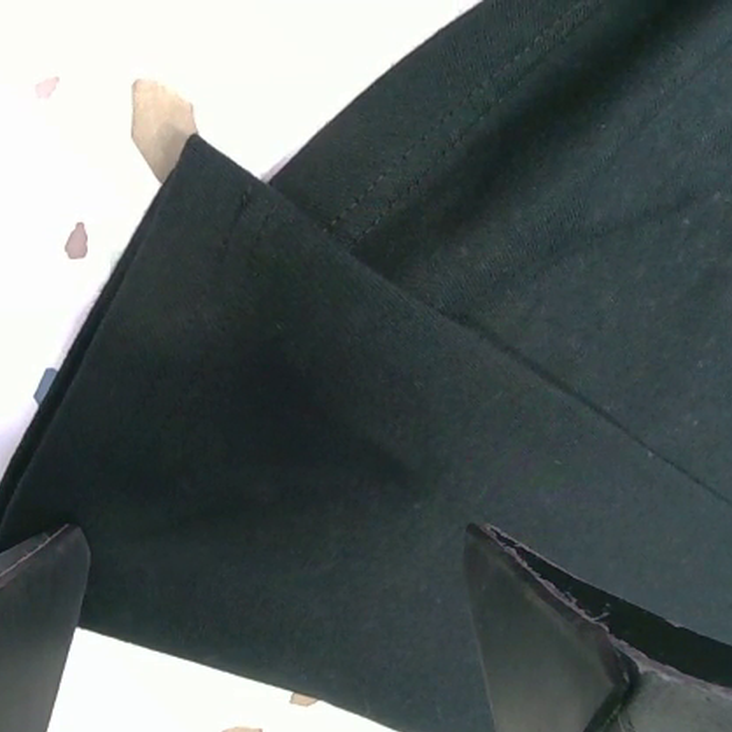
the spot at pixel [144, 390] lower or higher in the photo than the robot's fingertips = higher
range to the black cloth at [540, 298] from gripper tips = 83 mm
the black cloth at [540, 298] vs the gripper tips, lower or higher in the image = higher
